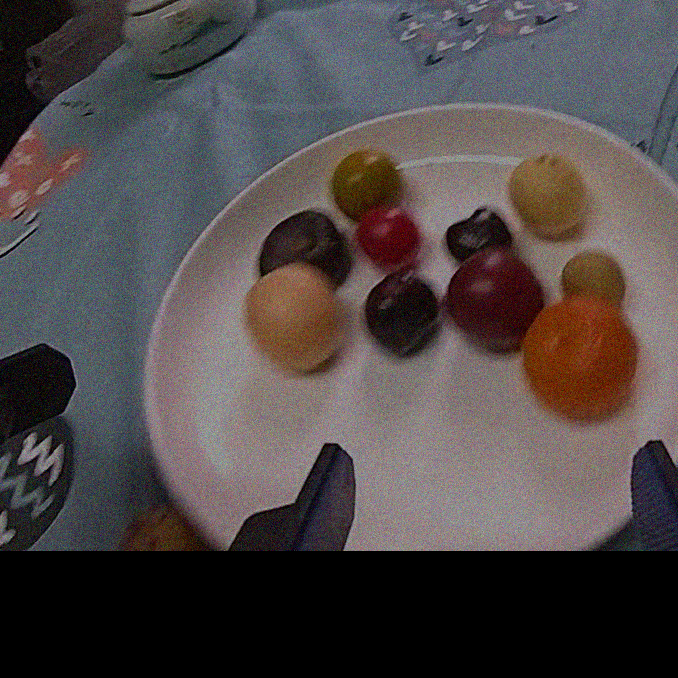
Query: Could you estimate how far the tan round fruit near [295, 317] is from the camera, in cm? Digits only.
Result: 26.4
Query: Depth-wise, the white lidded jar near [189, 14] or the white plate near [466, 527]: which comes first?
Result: white plate
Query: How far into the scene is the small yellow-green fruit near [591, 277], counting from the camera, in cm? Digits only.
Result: 23.0
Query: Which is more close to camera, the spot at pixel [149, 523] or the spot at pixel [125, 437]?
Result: spot at pixel [149, 523]
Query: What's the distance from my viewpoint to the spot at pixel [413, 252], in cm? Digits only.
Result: 28.5
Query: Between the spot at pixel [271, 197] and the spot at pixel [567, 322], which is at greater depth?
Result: spot at pixel [271, 197]
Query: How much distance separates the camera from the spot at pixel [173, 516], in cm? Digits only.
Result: 23.2
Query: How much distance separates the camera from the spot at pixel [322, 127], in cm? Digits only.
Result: 41.7
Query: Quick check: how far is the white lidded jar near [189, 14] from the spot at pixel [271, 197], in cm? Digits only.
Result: 29.5
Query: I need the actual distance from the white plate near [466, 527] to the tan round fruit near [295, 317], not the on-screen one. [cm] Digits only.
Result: 11.3
